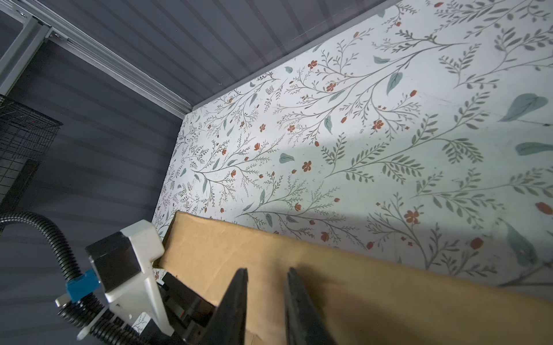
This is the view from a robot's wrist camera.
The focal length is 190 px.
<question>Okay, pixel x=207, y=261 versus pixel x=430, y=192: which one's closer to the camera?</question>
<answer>Pixel x=207, y=261 is closer to the camera.</answer>
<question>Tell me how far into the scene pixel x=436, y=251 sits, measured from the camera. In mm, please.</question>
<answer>The depth is 182 millimetres.</answer>
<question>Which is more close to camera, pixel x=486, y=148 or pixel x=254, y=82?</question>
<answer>Pixel x=486, y=148 is closer to the camera.</answer>
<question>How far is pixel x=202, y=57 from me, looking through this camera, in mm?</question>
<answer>Depth: 513 millimetres.</answer>
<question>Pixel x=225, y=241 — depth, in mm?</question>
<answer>Roughly 143 millimetres from the viewpoint.</answer>
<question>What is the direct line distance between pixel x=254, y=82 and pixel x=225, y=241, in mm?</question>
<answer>414 millimetres</answer>
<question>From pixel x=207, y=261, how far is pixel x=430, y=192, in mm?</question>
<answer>approx 222 millimetres</answer>
